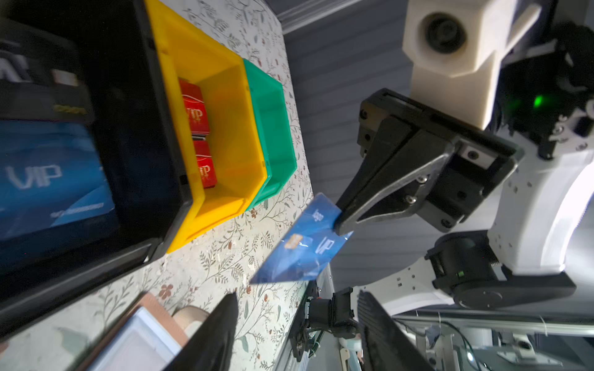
In terms of distance to the camera, between point (197, 337) and point (444, 215) the larger belongs to point (444, 215).
The depth of point (435, 93) is 132mm.
The range from the camera to point (117, 300) is 170mm.
The actual distance between point (435, 93) and point (197, 337) is close to 169mm.
The depth of point (488, 36) is 80mm.
